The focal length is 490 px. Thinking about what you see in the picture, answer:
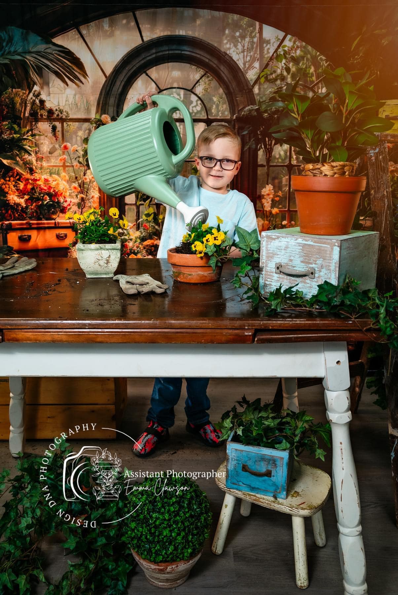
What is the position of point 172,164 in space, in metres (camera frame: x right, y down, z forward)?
(-0.08, -0.38, 1.42)

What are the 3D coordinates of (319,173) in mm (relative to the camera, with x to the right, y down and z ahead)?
(288, -296, 1181)

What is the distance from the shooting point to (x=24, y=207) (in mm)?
3010

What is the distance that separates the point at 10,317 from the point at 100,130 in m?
0.66

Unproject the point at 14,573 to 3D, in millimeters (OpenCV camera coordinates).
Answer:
(-476, 710, 1271)

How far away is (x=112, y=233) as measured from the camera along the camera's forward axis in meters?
1.45

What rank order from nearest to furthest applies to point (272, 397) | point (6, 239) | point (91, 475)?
1. point (91, 475)
2. point (272, 397)
3. point (6, 239)

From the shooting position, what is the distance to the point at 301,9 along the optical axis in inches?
108

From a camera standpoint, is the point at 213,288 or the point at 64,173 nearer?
the point at 213,288

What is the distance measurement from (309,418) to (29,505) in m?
0.81

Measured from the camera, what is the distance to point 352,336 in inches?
41.5

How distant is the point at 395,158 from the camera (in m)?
2.63

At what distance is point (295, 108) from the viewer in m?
1.18

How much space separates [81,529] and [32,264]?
2.85 feet

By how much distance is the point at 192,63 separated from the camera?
2887 millimetres

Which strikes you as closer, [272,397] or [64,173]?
[272,397]

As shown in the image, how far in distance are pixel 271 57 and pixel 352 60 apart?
0.46 meters

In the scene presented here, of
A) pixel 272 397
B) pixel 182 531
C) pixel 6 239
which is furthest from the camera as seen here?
pixel 6 239

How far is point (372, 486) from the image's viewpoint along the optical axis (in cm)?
175

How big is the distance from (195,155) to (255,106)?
0.47 m

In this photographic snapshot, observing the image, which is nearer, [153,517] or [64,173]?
[153,517]

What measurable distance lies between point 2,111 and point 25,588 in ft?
8.39

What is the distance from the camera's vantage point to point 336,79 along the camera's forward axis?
1.11 metres
